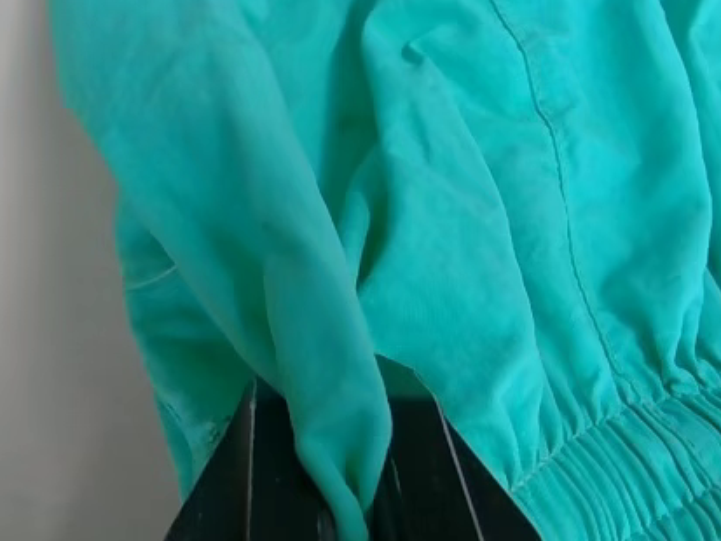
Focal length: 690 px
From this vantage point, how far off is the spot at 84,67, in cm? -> 11.0 centimetres.
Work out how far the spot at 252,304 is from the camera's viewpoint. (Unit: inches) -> Around 3.3 inches.
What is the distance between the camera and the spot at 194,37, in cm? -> The depth is 10.6 centimetres.
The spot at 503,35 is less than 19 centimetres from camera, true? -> Yes
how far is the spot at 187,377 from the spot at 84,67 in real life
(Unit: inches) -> ~2.2 inches
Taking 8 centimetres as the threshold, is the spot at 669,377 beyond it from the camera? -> Yes
